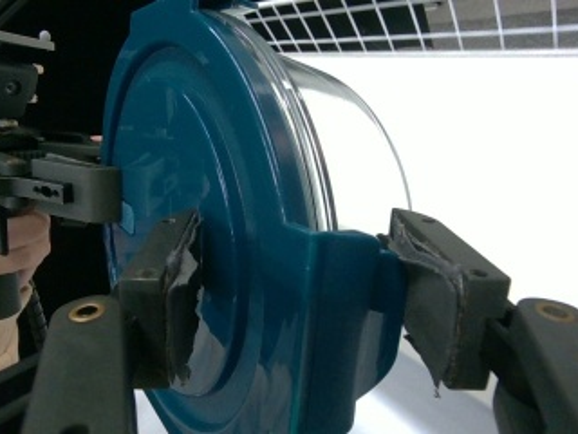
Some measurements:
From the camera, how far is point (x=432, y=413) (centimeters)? Estimated at 32.9cm.
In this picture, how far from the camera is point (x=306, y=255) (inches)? Looks like 2.7in.
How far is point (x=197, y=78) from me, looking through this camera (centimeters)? Depth: 10.0cm.
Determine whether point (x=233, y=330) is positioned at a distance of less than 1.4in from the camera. nope
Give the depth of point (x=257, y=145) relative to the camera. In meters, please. It's roughly 0.079m from the lens.
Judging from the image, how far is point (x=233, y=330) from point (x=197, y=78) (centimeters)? 6.3cm or so.
